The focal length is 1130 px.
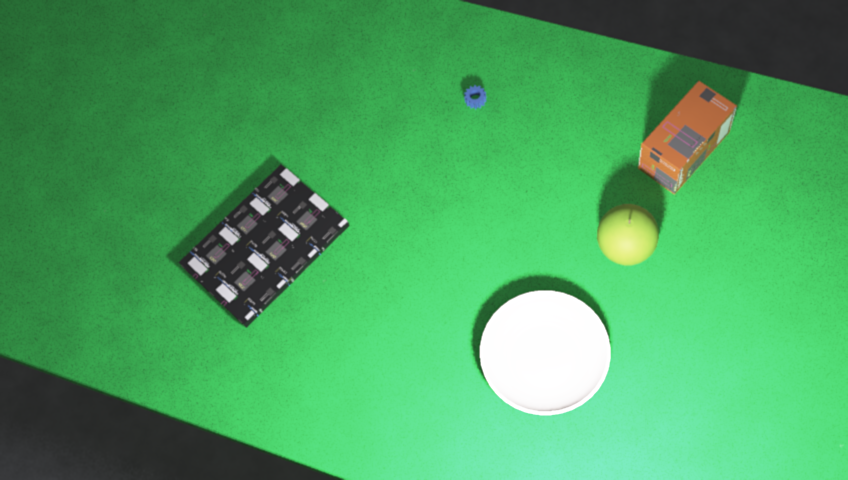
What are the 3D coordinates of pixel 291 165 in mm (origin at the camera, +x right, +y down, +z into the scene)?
(-192, -108, 1638)

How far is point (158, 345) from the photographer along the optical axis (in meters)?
1.553

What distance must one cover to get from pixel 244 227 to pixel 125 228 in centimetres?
18.2

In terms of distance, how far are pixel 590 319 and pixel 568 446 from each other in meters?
0.165

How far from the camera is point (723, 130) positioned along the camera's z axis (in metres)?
1.539

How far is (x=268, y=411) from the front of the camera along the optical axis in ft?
4.914

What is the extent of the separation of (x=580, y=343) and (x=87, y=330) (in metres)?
0.679

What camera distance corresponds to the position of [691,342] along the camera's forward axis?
1.468m

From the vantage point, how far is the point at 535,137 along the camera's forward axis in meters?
1.610

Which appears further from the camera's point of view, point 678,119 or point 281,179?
point 281,179

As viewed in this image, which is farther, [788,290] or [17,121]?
[17,121]

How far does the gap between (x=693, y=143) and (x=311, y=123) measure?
1.802 feet

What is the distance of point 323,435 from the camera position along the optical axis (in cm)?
147.6

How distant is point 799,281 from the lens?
1.483m

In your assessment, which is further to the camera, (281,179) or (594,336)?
(281,179)

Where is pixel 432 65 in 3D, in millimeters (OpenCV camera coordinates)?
(13, -259, 1677)

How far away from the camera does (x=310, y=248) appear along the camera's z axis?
156.7cm
